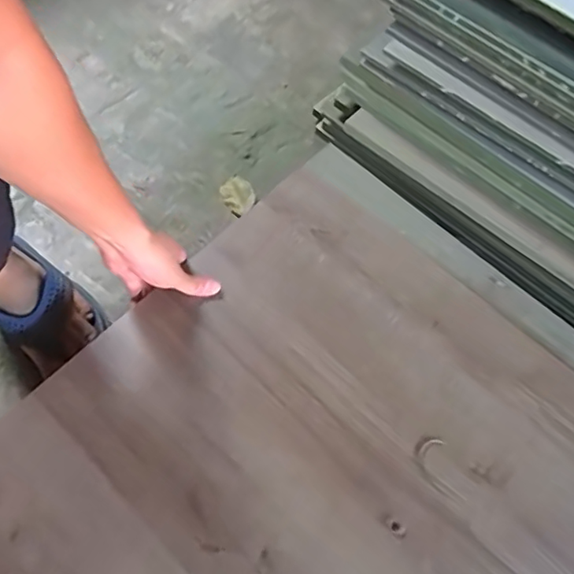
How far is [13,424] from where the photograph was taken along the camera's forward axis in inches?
23.63

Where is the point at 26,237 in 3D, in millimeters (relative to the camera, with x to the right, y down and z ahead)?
(-410, -78, 846)

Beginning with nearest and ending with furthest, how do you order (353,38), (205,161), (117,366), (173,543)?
1. (173,543)
2. (117,366)
3. (205,161)
4. (353,38)

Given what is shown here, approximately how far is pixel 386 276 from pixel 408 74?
0.27 metres

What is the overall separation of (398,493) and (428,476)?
0.131ft

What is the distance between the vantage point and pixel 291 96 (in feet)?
3.42

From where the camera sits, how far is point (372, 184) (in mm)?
785

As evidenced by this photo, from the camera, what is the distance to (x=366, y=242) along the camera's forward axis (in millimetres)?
737

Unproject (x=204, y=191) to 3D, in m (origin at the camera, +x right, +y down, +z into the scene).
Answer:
(-0.139, -0.160, 0.913)

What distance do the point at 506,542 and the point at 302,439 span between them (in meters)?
0.24

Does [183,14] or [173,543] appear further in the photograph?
[183,14]

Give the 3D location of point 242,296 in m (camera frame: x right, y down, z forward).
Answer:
(-0.056, 0.011, 0.685)

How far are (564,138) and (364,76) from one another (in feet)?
0.91

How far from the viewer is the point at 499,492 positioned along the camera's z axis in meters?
0.63

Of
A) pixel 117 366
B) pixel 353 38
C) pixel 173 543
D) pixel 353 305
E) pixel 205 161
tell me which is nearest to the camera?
pixel 173 543

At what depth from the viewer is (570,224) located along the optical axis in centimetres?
72.1

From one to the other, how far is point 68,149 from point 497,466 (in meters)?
0.56

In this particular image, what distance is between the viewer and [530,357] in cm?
69.7

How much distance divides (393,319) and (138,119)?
0.61m

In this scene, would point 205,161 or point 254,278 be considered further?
point 205,161

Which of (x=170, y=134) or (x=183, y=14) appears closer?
(x=170, y=134)

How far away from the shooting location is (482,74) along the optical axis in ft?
2.28

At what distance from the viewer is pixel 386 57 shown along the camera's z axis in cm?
74.1
